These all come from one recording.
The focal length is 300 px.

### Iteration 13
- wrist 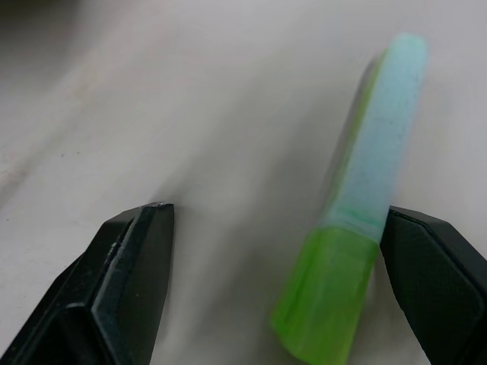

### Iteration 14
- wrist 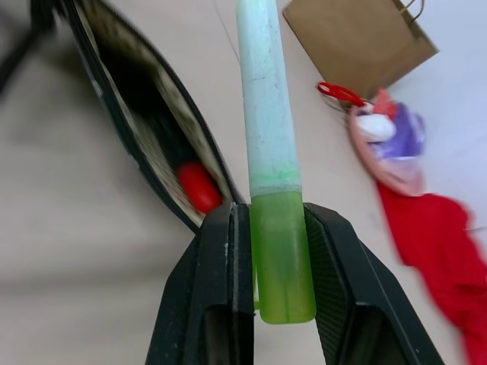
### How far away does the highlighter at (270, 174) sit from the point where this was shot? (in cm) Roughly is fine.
9 cm

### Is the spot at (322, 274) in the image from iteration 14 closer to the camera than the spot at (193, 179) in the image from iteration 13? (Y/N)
Y

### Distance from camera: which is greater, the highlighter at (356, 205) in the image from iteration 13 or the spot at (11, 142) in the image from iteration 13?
the spot at (11, 142) in the image from iteration 13

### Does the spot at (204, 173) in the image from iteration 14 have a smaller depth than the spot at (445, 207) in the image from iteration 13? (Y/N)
N

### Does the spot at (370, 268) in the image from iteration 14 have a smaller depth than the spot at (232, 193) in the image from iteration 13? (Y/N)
Y

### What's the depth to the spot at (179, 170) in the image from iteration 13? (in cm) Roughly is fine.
10 cm

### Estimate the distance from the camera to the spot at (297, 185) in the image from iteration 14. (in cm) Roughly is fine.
9 cm

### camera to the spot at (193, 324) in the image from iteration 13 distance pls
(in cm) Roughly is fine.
9 cm

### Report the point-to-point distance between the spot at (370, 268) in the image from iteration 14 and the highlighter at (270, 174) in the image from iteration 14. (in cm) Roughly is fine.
4 cm

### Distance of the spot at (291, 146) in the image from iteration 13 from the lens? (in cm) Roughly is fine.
11 cm

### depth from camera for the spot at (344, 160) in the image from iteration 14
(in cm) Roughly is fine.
45 cm

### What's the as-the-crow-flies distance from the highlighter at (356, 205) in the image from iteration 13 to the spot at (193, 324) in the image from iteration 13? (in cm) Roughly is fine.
6 cm

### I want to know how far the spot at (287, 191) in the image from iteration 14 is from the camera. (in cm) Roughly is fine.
9 cm

